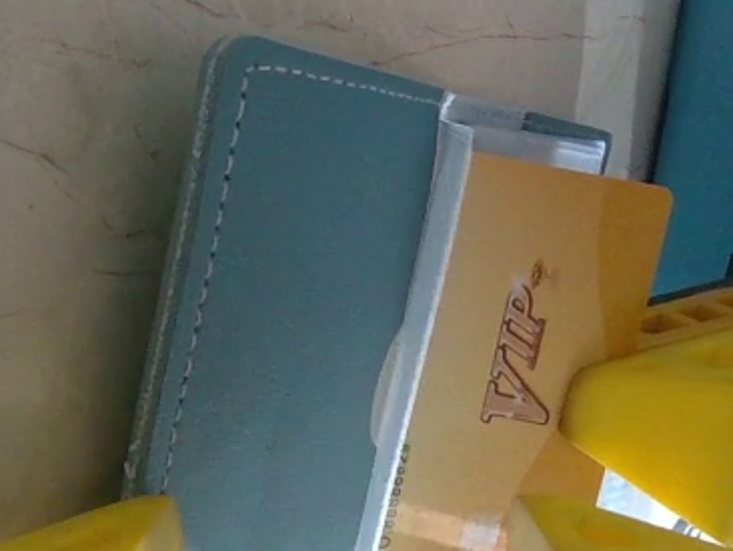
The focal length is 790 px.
distance from camera to the orange credit card at (539, 339): 15.1 cm
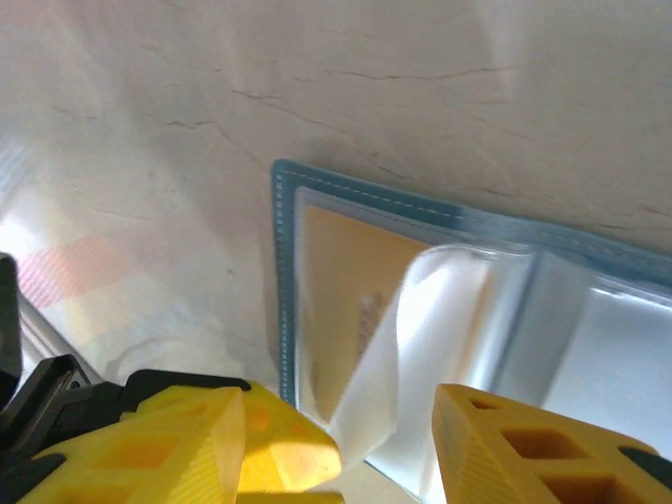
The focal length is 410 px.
distance from camera to the surface at (576, 244): 8.5 cm
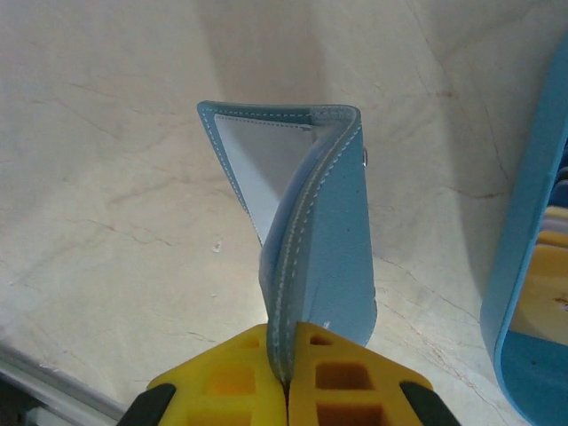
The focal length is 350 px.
distance from camera to the pale inner pocket at (266, 169): 14.7 cm
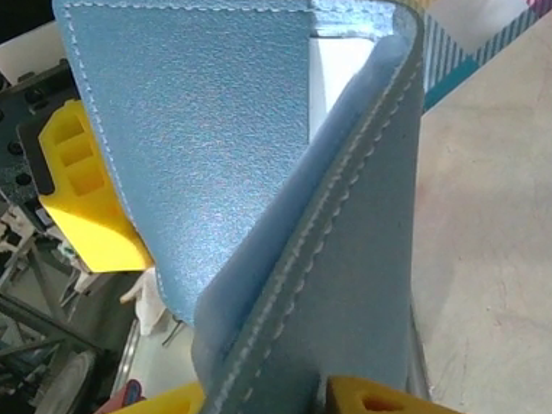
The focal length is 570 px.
distance from camera to the surface at (10, 84): 21.7 cm
